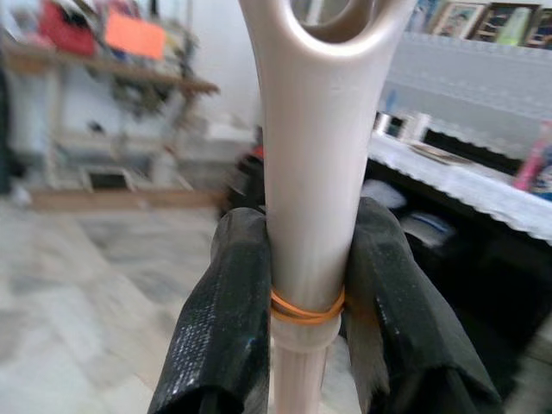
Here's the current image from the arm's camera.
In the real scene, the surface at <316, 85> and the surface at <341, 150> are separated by 0.5 inches, point to point.
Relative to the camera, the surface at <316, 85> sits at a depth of 2.4 inches.
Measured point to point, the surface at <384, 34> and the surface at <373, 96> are 0.4 inches apart.
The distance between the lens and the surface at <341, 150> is 2.7 inches.
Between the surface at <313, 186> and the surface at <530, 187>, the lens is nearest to the surface at <313, 186>.
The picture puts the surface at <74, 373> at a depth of 38.1 inches.
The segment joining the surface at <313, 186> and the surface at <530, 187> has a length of 57.4 inches.
